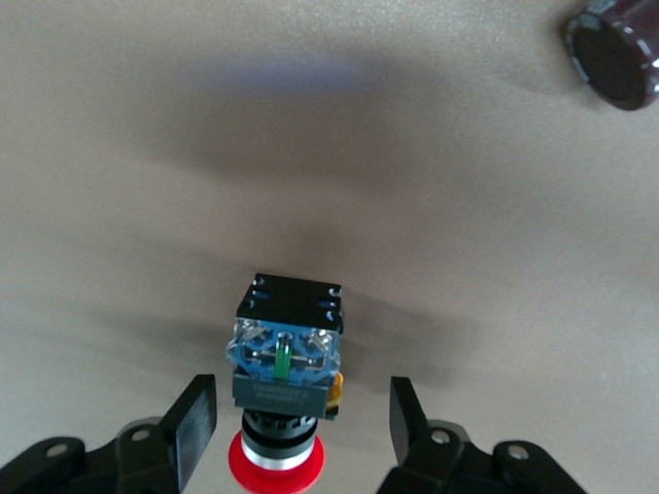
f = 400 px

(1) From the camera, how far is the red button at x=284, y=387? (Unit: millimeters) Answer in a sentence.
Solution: The depth of the red button at x=284, y=387 is 133mm.
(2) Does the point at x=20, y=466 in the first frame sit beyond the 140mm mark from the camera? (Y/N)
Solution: N.
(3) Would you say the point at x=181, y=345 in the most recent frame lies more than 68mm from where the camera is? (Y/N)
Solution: Y.
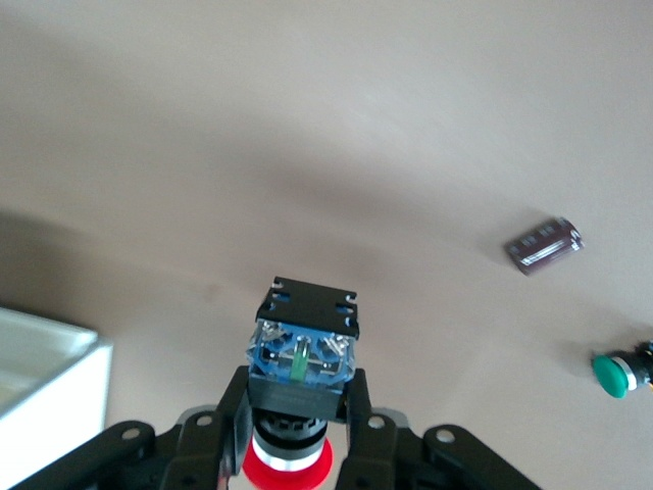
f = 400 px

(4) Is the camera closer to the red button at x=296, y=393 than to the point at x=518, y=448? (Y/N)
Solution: Y.
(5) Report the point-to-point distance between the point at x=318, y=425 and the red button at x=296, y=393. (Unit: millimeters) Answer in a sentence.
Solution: The distance of the point at x=318, y=425 from the red button at x=296, y=393 is about 23mm.
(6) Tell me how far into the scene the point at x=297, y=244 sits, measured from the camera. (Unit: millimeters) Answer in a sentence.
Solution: The depth of the point at x=297, y=244 is 373mm.
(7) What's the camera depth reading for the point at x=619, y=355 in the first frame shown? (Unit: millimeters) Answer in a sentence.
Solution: From the lens, the point at x=619, y=355 in the first frame shown is about 155mm away.
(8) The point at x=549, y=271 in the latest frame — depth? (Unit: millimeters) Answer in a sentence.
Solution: The distance from the camera to the point at x=549, y=271 in the latest frame is 358mm.
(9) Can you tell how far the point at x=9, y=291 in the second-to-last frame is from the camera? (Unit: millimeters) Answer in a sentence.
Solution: The point at x=9, y=291 in the second-to-last frame lies at roughly 155mm from the camera.
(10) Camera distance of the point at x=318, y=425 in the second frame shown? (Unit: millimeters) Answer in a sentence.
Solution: The camera depth at the point at x=318, y=425 in the second frame shown is 153mm.
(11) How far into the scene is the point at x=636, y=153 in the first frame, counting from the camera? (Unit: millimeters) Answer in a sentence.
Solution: The distance between the lens and the point at x=636, y=153 in the first frame is 122mm.
